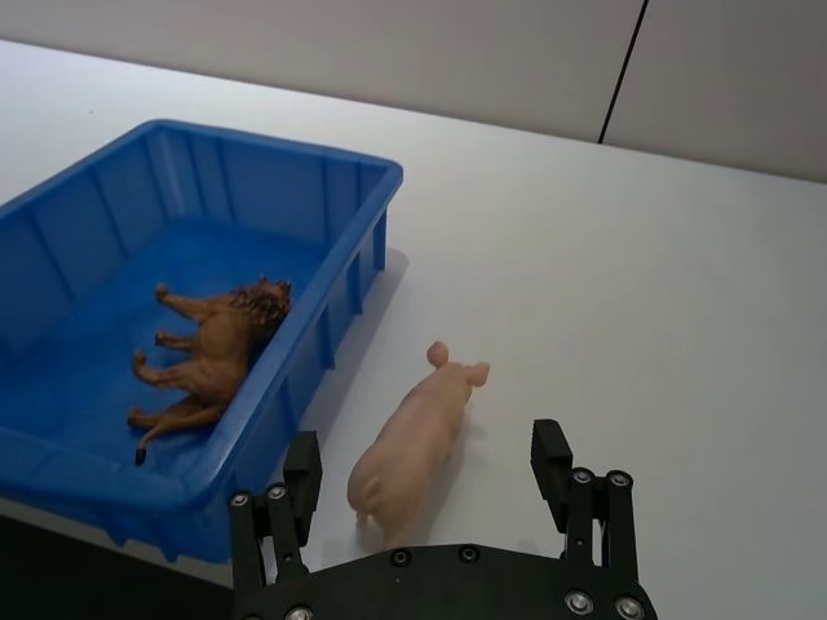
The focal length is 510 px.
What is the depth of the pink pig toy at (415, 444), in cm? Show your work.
Physical size: about 3.0 cm
Edge pixels: (383, 427), (447, 461)
Size in pixels = sqrt((447 - 383)^2 + (461 - 427)^2) = 72 px
Depth = focal length * physical size / size in pixels = 510 * 3.0 / 72 = 21.2 cm
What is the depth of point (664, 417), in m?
0.277
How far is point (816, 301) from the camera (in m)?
0.365
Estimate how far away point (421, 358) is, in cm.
29.7
